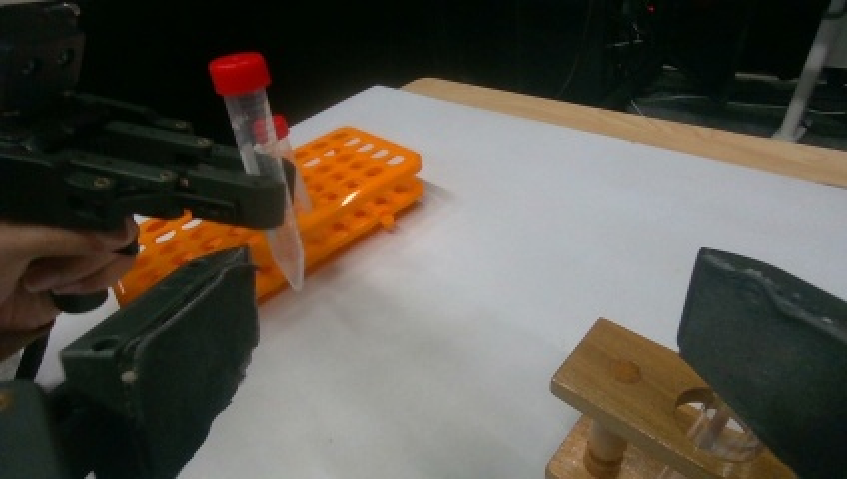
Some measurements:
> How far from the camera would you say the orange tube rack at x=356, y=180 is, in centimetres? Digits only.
35.6
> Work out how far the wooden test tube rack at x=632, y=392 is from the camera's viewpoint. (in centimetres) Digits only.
13.9
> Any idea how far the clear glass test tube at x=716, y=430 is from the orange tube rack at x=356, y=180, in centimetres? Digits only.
28.9
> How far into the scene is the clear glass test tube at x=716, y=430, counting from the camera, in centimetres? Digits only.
12.4
